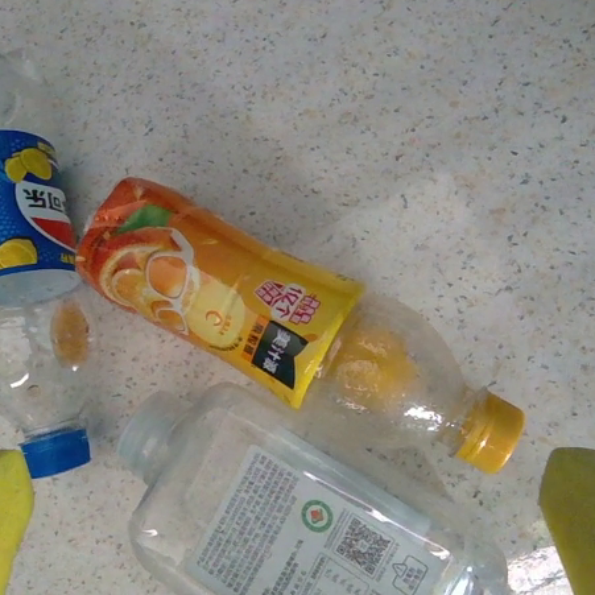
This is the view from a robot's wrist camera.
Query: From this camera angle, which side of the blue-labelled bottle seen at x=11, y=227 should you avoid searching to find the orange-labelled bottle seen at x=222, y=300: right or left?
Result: left
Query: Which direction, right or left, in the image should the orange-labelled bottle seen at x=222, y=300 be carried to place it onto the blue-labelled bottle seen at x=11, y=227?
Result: left
